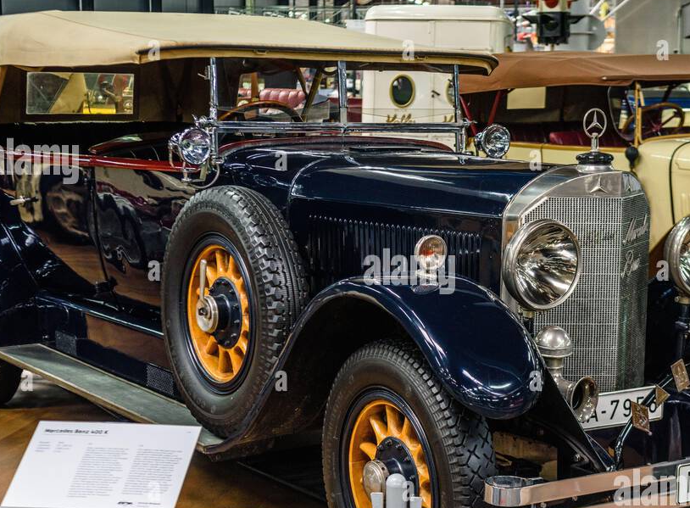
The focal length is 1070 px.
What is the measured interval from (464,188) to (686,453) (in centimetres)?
99

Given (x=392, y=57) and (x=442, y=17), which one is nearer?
(x=392, y=57)

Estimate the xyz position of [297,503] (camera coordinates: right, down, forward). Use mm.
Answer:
(-160, 847, 3613)

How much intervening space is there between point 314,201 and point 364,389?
81 cm

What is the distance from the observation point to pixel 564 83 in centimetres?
694

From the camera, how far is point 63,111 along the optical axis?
5.34 m

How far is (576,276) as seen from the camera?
289cm

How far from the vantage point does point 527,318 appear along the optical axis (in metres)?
2.94

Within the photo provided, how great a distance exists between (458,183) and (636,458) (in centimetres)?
94

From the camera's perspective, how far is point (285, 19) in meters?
4.58

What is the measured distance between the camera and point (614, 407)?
2970mm

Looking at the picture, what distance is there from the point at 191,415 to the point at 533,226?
142cm

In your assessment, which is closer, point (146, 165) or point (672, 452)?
point (672, 452)

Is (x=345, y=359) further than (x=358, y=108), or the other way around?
(x=358, y=108)

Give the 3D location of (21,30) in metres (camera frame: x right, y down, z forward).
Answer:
(-1.27, -0.88, 4.34)

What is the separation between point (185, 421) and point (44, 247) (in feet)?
5.04

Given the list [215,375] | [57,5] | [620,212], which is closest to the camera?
[620,212]

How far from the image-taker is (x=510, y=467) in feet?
9.45

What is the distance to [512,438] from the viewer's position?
298 centimetres

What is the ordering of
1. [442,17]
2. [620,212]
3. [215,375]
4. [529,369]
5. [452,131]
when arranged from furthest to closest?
[442,17] → [452,131] → [215,375] → [620,212] → [529,369]

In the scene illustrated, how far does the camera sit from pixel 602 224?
3023mm

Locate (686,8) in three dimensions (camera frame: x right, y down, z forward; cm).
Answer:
(473, -340, 1476)

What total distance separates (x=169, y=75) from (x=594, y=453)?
11.1 feet
